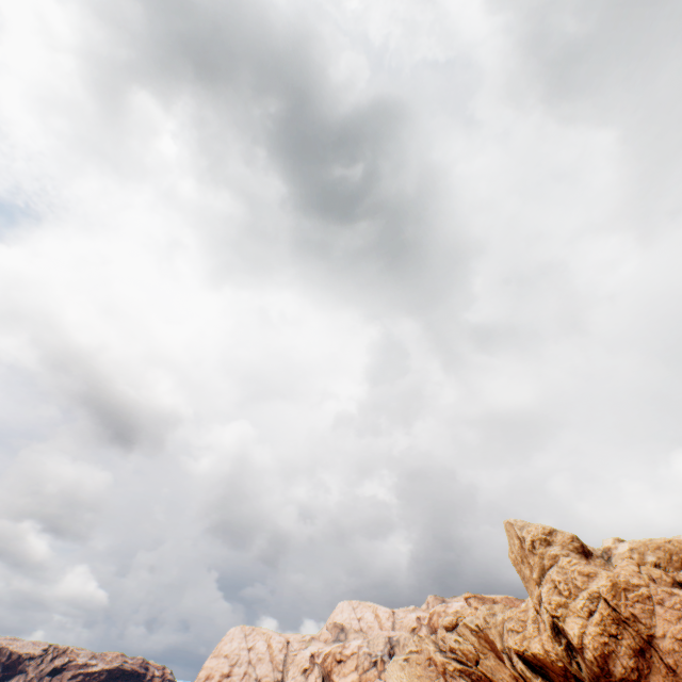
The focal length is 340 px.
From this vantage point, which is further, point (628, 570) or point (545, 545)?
point (545, 545)

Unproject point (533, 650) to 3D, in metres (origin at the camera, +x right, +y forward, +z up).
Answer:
(33.95, 60.19, -54.64)

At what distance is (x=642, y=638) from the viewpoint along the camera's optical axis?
4150 cm

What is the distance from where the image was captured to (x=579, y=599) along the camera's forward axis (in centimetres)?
4750

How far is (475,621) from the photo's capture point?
7481 cm

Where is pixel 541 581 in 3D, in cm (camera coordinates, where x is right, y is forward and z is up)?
(3275, 5559, -3918)

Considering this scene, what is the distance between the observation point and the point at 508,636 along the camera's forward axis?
2581 inches

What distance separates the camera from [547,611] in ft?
161

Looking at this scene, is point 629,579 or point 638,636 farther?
point 629,579

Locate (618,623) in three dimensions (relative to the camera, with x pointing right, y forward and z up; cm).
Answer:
(3508, 4309, -3575)

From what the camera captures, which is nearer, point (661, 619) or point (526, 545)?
point (661, 619)

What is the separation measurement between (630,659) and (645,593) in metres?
8.05

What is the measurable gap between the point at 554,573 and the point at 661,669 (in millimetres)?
13714

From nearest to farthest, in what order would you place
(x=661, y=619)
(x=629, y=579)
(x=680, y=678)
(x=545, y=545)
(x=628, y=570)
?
(x=680, y=678) < (x=661, y=619) < (x=629, y=579) < (x=628, y=570) < (x=545, y=545)

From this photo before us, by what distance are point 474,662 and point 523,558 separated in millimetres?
31325

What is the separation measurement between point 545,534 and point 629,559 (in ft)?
38.3

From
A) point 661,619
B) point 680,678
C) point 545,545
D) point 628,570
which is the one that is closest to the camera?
point 680,678

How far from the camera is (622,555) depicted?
55.7 meters

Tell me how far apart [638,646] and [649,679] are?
9.52 feet

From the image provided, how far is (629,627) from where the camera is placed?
139 feet

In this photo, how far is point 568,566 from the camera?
51844 mm

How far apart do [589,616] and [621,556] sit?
1628 cm

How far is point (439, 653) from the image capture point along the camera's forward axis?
79188 millimetres
